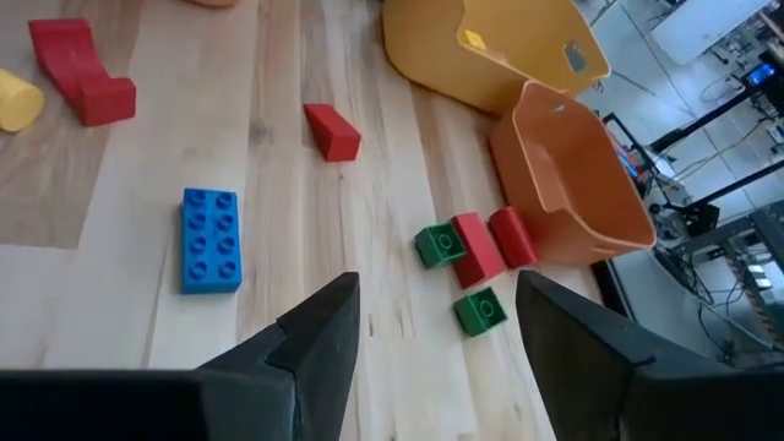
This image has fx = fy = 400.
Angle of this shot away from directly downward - 43°
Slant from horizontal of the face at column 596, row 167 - 82°
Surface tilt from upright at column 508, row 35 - 9°
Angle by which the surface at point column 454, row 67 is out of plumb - 10°
